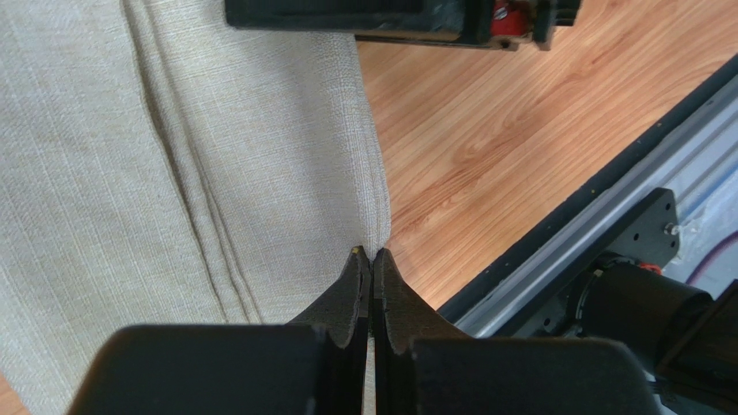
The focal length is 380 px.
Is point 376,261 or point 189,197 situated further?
point 189,197

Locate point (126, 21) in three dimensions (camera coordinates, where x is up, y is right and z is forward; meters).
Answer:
(0.065, -0.084, 0.126)

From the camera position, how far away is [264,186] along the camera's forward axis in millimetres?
153

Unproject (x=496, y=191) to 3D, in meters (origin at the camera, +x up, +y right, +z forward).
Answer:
(0.012, 0.074, 0.226)

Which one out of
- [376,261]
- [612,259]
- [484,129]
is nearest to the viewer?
[376,261]

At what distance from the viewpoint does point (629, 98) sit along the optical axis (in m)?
0.26

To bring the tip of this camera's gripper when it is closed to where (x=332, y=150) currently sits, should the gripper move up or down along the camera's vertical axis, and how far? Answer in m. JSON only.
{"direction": "up", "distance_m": 0.042}

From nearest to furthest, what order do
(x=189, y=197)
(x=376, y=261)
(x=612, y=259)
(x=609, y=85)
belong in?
(x=376, y=261) → (x=189, y=197) → (x=609, y=85) → (x=612, y=259)

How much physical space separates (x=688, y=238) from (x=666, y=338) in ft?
0.51

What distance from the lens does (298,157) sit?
0.15 m

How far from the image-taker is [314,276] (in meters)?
0.17

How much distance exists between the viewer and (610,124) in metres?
0.26

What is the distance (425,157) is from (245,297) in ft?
0.37

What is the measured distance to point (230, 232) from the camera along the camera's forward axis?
157mm

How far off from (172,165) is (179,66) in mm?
37

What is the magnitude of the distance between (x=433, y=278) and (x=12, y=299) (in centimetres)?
18.9

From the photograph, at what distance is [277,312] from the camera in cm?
17.1

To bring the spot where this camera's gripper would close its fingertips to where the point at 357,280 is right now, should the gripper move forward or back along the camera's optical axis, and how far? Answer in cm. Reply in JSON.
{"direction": "back", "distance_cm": 4.3}

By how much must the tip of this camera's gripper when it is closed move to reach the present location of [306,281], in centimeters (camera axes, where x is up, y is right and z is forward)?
(-1.2, -3.0, 1.8)

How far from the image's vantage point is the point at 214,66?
13.7 cm

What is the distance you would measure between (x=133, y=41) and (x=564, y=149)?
0.24 metres

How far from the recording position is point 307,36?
134 mm

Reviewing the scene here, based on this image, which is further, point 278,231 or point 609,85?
point 609,85

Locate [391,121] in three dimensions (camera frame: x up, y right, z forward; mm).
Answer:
(44, 9, 185)

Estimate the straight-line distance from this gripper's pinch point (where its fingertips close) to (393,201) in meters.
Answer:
0.06

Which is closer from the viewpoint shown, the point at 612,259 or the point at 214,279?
the point at 214,279

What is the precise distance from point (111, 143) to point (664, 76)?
1.120ft
